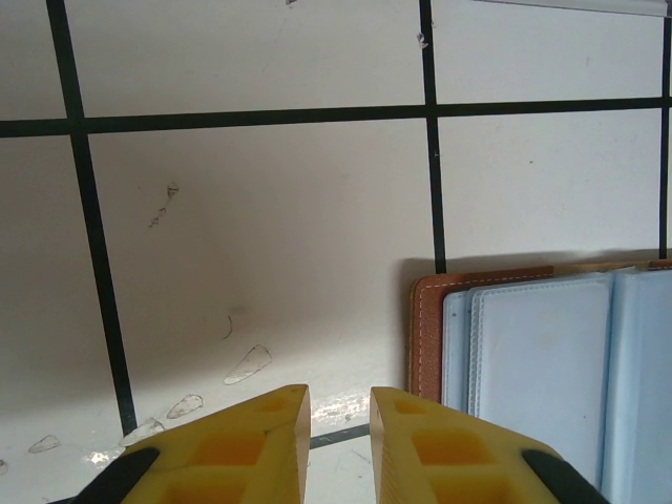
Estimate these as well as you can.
1. What is the projected distance from the fingertips to the brown card holder at (x=504, y=347) along the approach direction? In cm, please. No need to be exact. Answer in a sentence.
Ignoring sideways offset, the brown card holder at (x=504, y=347) is ahead of the fingertips along the tool axis by 4cm.
2. What lateral correction lines the TCP up with the brown card holder at (x=504, y=347)? In cm, please. No need to be exact. Answer in a sentence.
Centering the tool tip on the brown card holder at (x=504, y=347) calls for a sideways translation of 5cm right.
